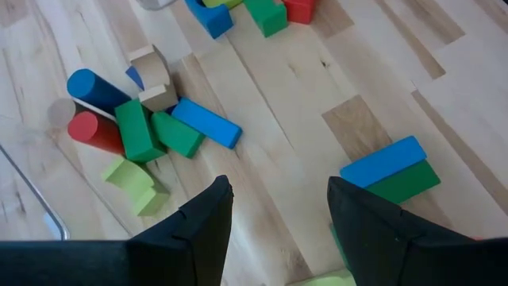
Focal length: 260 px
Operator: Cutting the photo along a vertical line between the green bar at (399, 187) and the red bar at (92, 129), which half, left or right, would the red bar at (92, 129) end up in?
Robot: Left
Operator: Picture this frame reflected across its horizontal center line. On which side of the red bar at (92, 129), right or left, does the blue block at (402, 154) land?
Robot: Right
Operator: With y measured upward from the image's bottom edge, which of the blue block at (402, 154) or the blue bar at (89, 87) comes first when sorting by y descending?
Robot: The blue bar
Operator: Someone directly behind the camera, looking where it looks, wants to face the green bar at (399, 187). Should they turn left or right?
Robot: Right
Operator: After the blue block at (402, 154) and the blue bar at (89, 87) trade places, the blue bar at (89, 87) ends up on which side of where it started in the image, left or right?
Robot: Right
